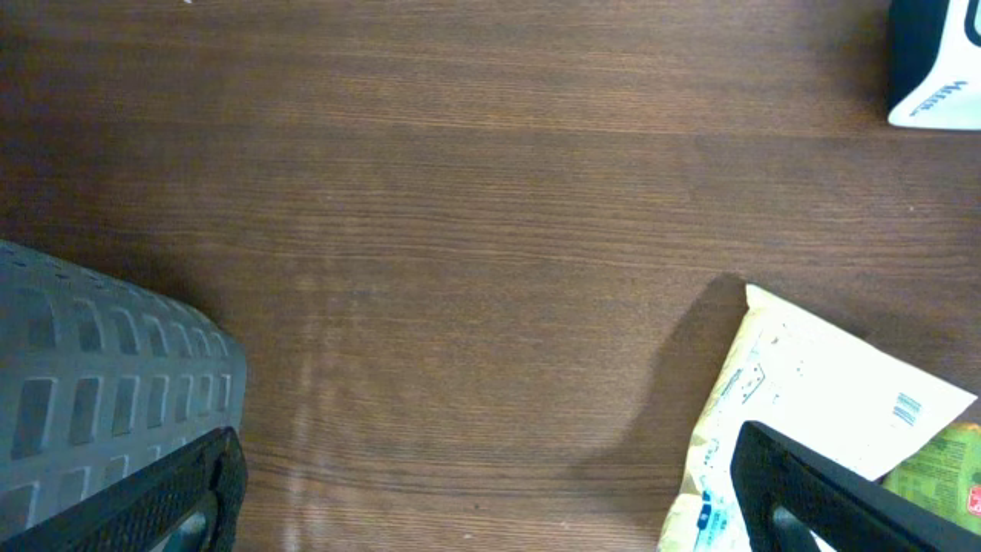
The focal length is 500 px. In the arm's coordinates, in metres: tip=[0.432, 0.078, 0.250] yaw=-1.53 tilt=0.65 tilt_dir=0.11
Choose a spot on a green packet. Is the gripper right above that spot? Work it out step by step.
Green packet: at (935, 480)
Spot straight below the gripper: (508, 396)
Gap right in the picture ≈ 0.249 m
Gap up in the picture ≈ -0.042 m
Picture right, in the arm's axes = (cos(yaw), sin(yaw)) = (cos(-1.53), sin(-1.53)) = (0.041, -0.999)
Picture up, in the arm's axes = (-sin(yaw), cos(yaw)) = (0.999, 0.041)
Move = gap right * picture right + gap up * picture up = 0.249 * (0.041, -0.999) + (-0.042) * (0.999, 0.041) = (-0.032, -0.250) m
Target = tip + move = (0.432, 0.078) + (-0.032, -0.250) = (0.400, -0.172) m
Length of the move = sqrt((-0.032)^2 + (-0.250)^2) = 0.252 m
Lined up (within 0.02 m)? 0.252 >= 0.02, so no
